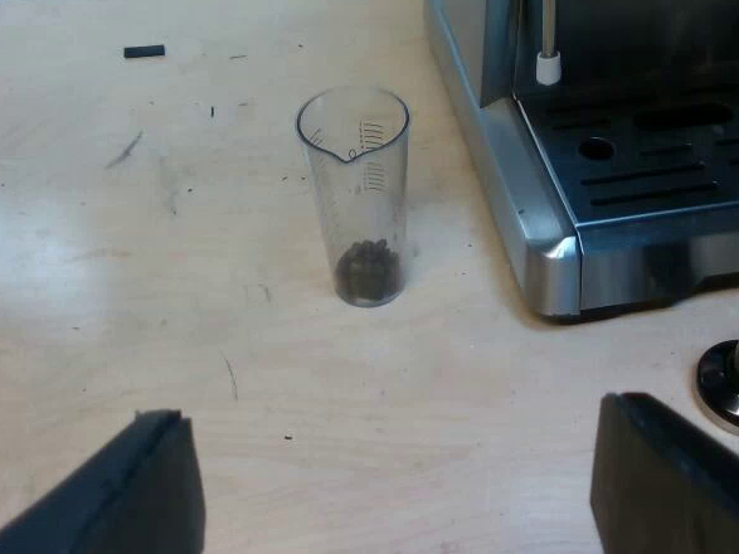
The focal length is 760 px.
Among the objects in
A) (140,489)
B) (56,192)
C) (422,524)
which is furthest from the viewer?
(56,192)

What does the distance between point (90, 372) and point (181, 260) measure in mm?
85

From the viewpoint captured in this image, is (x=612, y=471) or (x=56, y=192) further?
(x=56, y=192)

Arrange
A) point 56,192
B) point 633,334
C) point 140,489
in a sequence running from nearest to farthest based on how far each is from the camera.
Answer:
point 140,489, point 633,334, point 56,192

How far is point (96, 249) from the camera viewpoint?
46.3 cm

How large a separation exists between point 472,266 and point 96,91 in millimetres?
323

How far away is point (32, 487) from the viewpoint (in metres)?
0.360

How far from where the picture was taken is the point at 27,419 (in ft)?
1.265

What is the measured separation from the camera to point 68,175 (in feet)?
1.677

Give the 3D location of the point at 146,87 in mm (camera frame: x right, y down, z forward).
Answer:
(-165, -140, 573)

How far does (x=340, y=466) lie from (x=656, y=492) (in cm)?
27.1

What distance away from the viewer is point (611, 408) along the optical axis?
0.365 feet

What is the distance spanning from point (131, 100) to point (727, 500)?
547mm

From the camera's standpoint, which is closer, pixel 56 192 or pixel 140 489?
pixel 140 489

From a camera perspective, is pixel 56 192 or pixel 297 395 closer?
pixel 297 395

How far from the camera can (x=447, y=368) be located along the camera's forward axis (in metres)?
0.389

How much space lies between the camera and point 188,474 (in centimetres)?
11.1

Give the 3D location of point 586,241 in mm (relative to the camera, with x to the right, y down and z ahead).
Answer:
(104, -17, 367)

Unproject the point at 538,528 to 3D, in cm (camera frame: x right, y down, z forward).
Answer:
(7.3, 10.9, 33.1)

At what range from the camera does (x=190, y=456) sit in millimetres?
114

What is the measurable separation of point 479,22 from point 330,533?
0.920 ft

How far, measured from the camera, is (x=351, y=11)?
625 millimetres

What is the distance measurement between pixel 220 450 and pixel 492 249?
0.189m
